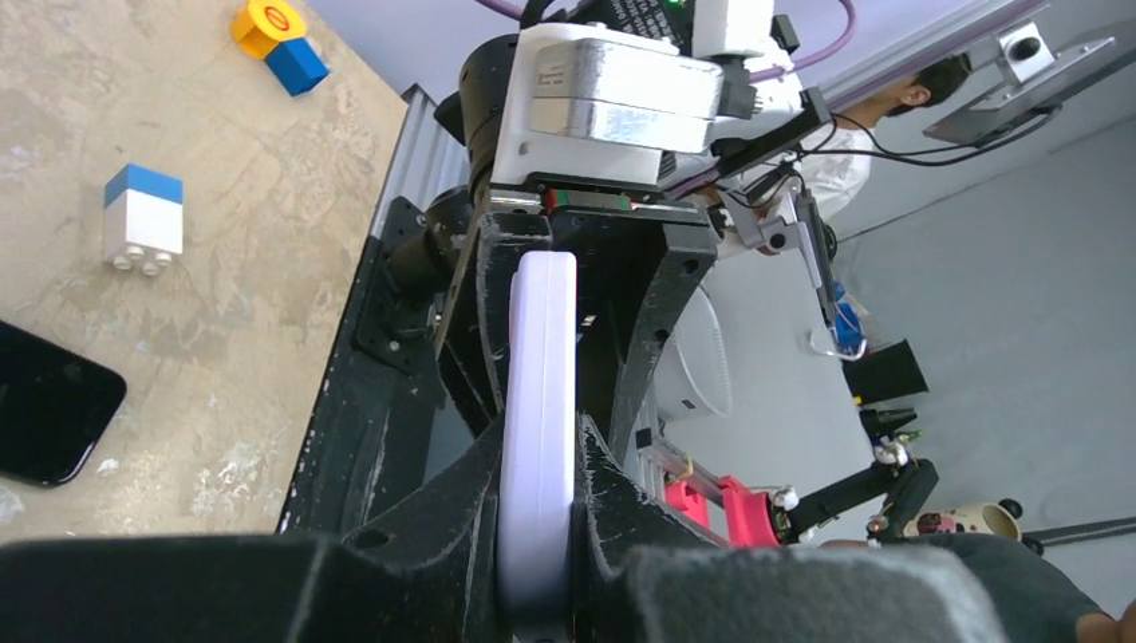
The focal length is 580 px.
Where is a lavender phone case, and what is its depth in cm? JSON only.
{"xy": [543, 348], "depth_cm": 10.4}
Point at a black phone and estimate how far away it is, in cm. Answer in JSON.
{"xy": [47, 402], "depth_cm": 30.5}
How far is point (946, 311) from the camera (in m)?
2.571
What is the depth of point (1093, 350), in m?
2.208
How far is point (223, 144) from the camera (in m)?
0.465
